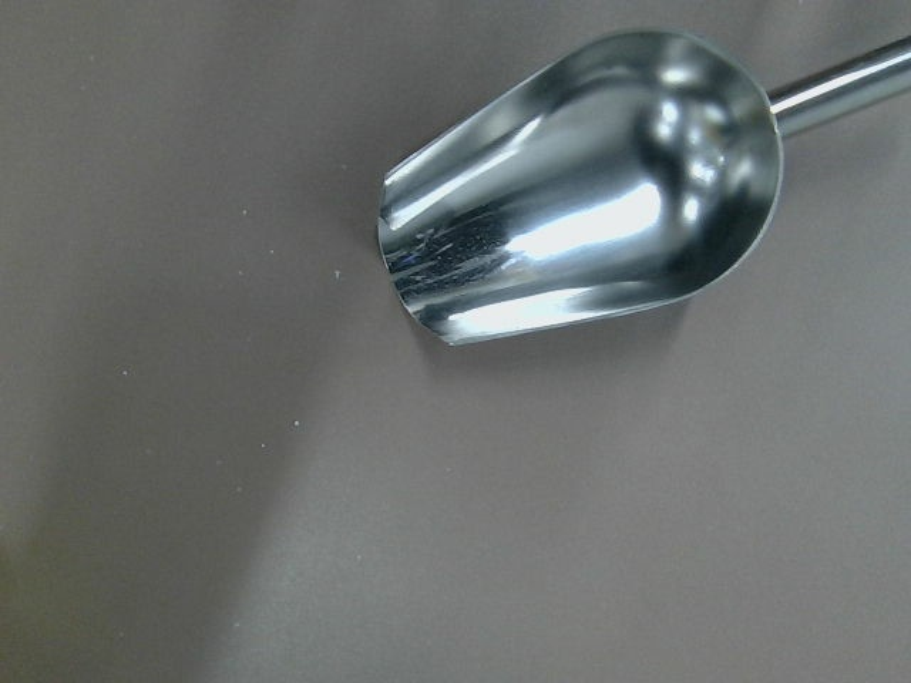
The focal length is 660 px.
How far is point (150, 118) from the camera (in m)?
0.258
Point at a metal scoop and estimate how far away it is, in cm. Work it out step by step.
Position in the image: (598, 185)
Opposite edges: (586, 44), (715, 279)
Apparent size = sqrt((715 - 586)**2 + (279 - 44)**2) = 268 px
True size ~ 9.6 cm
Depth = focal length * true size / apparent size = 660 * 9.6 / 268 = 23.6 cm
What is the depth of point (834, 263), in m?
0.280
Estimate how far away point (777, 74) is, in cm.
27.6
